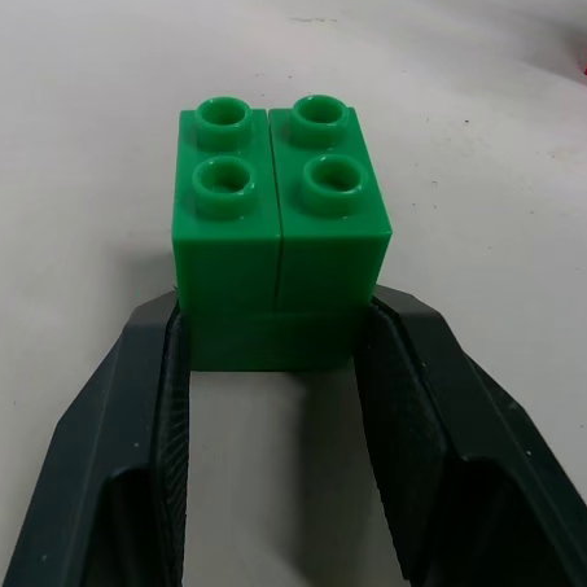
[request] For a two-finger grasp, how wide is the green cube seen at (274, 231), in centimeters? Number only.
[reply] 3.3
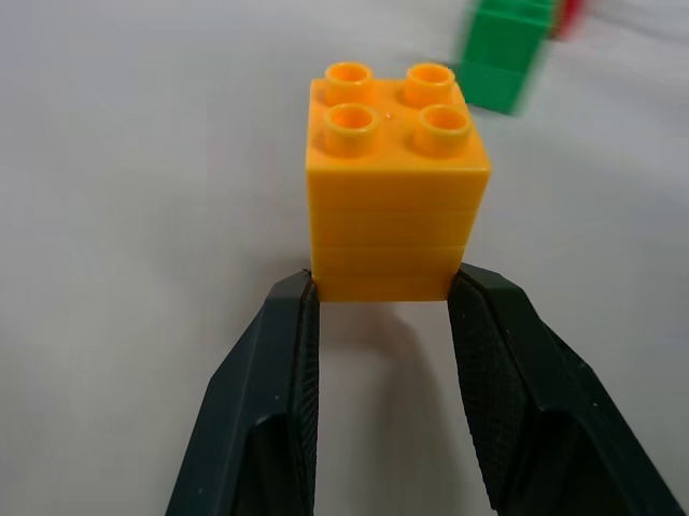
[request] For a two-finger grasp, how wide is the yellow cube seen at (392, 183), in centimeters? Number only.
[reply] 3.3
